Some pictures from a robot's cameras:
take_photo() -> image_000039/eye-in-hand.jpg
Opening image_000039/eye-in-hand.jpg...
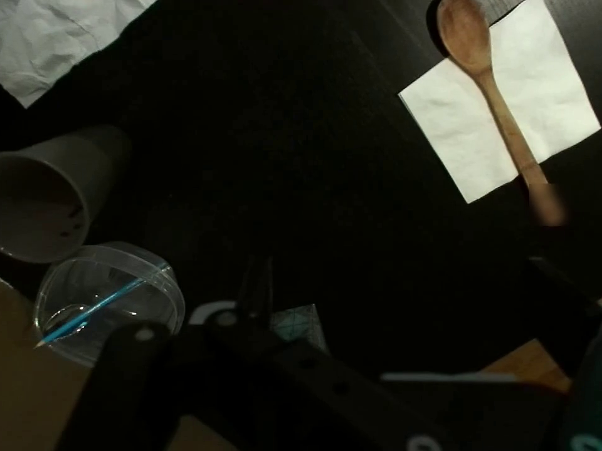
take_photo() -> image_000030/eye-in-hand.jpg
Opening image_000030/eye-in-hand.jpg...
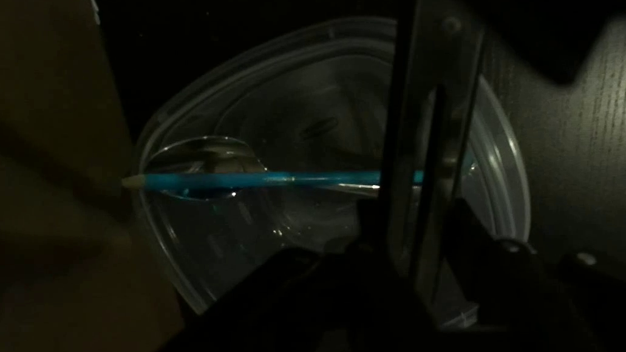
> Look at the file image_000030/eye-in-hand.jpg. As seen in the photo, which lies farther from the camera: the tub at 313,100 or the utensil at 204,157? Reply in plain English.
The tub sits farther back.
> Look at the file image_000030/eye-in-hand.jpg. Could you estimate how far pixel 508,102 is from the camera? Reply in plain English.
Depth: 26.1 cm.
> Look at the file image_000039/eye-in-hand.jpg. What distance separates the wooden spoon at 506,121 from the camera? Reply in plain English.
That's 51.8 cm.
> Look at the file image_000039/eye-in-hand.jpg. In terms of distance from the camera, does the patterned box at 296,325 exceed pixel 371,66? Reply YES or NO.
YES
